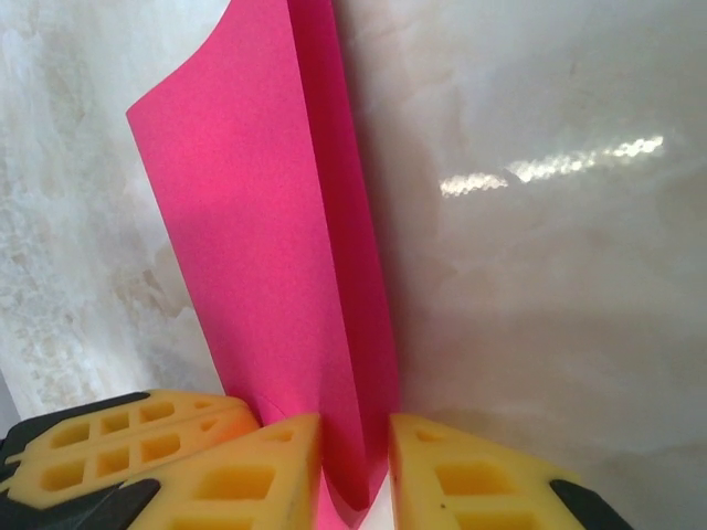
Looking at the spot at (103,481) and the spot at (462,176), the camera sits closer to the spot at (462,176).
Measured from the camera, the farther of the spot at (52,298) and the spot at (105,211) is the spot at (52,298).
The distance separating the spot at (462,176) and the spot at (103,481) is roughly 11.1 centimeters.
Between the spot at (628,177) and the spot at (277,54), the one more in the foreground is the spot at (628,177).
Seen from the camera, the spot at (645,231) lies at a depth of 6.1 centimeters.
